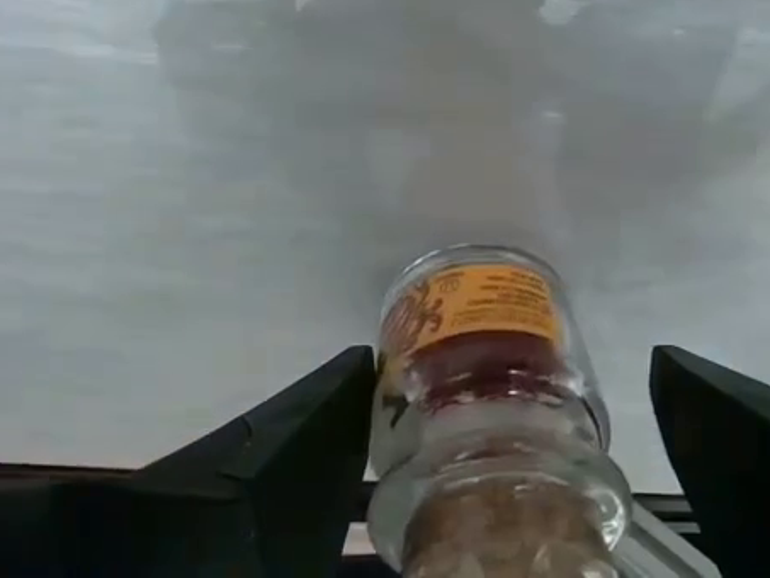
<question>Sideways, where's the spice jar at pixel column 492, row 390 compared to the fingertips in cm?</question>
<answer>left 0.7 cm</answer>
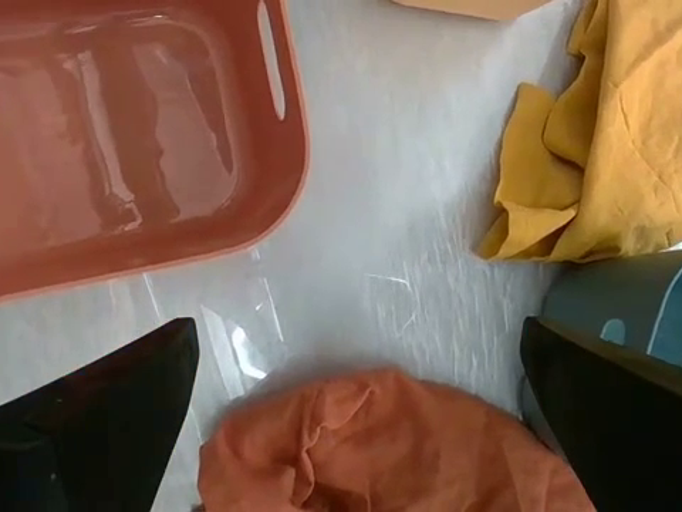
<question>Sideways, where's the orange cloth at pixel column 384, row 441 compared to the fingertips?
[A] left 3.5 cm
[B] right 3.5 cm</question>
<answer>B</answer>
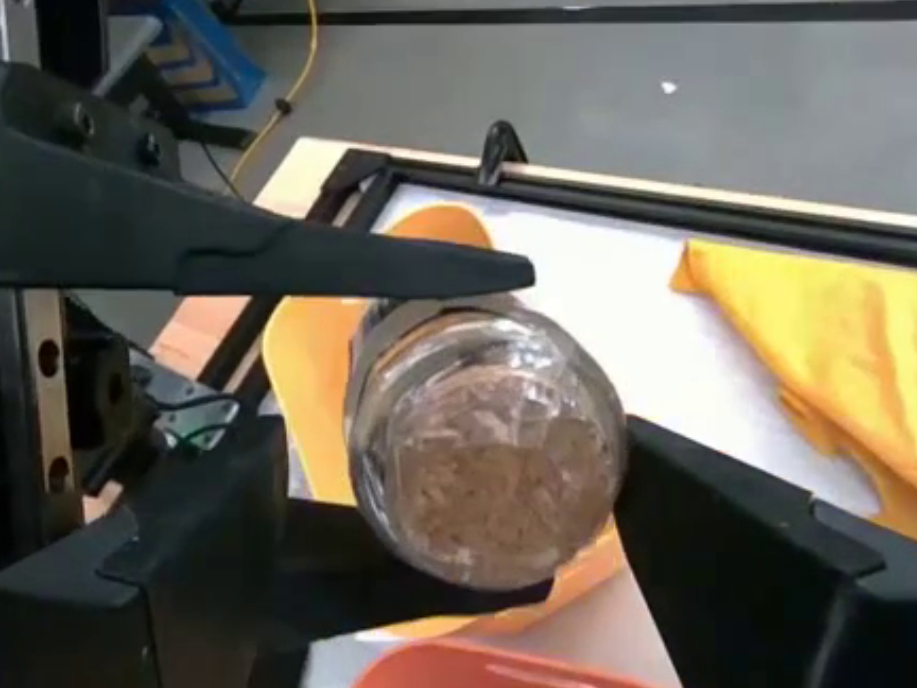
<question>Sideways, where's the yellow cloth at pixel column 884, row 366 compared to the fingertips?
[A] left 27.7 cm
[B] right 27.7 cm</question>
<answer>B</answer>
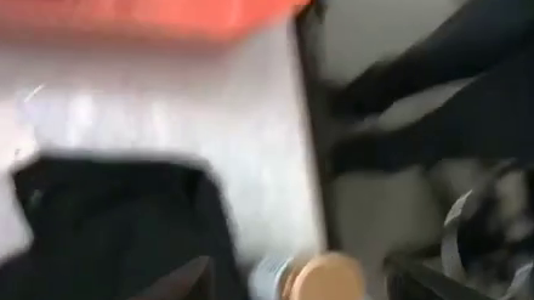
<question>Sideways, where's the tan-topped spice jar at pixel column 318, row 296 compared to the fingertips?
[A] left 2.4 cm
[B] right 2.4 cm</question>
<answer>B</answer>
